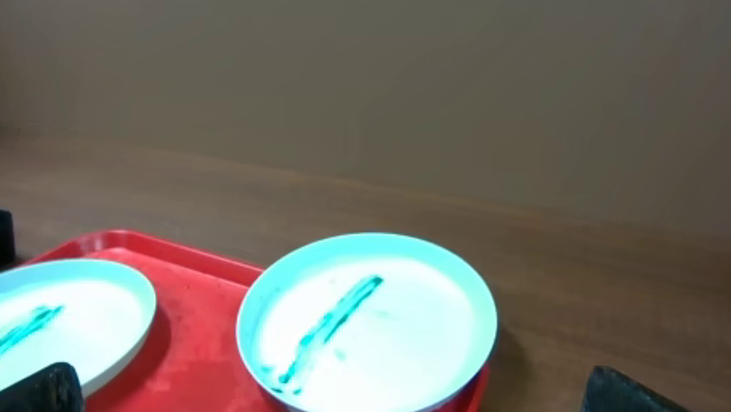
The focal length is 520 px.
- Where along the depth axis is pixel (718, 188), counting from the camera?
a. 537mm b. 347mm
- a.
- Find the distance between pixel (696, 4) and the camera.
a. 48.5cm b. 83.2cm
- a.
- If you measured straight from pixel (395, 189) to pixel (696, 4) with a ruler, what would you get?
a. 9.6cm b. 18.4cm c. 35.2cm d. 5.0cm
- c.
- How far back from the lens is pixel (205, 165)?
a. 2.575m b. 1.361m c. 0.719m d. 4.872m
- c.
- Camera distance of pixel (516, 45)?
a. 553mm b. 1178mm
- a.
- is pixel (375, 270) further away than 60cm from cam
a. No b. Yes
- a.
